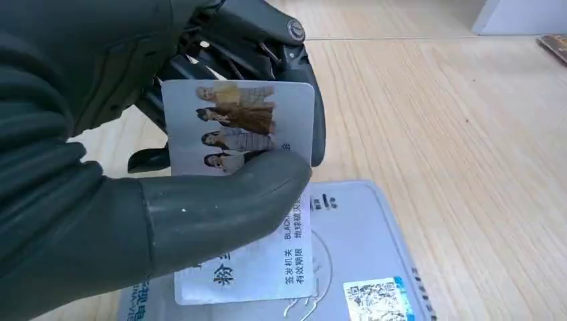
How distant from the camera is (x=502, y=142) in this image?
0.233 m

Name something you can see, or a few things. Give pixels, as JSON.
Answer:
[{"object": "sensor", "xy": [348, 268]}, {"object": "card", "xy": [261, 267]}]

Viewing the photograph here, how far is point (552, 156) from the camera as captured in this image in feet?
0.727

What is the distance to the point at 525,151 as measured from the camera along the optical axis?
0.225m

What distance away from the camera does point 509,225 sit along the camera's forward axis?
18.1 centimetres

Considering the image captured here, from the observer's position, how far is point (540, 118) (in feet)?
0.836

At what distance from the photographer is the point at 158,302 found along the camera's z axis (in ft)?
0.472

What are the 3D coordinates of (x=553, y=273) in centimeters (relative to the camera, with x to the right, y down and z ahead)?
(14.7, 6.0, 15.9)

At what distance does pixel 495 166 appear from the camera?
0.705ft

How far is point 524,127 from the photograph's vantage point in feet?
0.807
